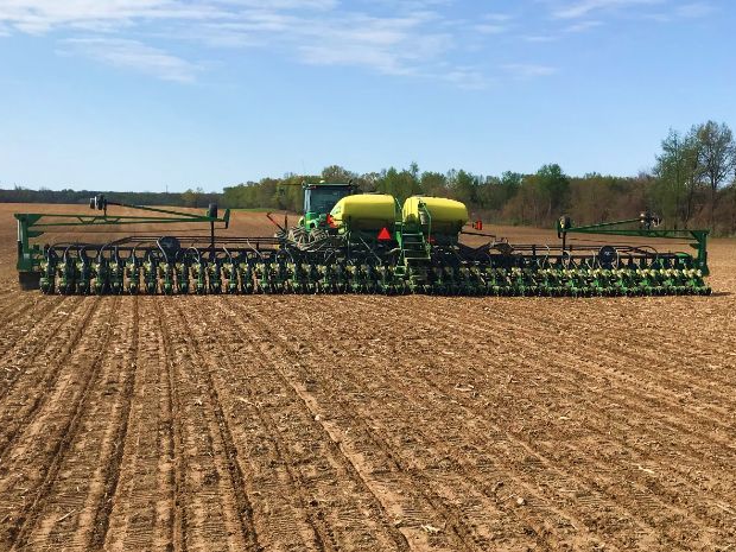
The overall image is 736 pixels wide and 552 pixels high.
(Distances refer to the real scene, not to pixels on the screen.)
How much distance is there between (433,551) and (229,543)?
1.04 metres

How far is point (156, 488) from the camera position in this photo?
5246mm

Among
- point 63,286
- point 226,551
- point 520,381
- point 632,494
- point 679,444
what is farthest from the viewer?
point 63,286

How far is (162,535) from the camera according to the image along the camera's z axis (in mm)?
4520

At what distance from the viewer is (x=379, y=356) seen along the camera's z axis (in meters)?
9.77

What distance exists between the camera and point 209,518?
15.7 feet

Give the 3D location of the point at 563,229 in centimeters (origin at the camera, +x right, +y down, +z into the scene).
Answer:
(417, -99, 1832)

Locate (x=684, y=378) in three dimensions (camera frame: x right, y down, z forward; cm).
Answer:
(324, 104, 874)

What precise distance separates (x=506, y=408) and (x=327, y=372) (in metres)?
2.18

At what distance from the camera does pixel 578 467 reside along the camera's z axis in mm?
5756

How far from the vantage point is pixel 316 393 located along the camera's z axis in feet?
25.8

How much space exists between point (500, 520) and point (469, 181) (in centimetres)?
7569

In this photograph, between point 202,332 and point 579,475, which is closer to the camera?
point 579,475

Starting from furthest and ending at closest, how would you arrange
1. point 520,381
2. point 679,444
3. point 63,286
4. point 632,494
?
point 63,286, point 520,381, point 679,444, point 632,494

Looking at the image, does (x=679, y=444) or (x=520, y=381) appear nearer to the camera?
(x=679, y=444)

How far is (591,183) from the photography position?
72.6 meters

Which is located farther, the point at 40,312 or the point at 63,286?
the point at 63,286

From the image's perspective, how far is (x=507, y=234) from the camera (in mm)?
54416

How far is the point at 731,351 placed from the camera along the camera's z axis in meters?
10.3

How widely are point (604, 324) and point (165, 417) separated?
7704 millimetres

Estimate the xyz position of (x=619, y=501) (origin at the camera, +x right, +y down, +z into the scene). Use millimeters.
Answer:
(1493, 1342, 5092)

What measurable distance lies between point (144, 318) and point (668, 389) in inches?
299

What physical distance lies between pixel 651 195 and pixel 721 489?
2311 inches
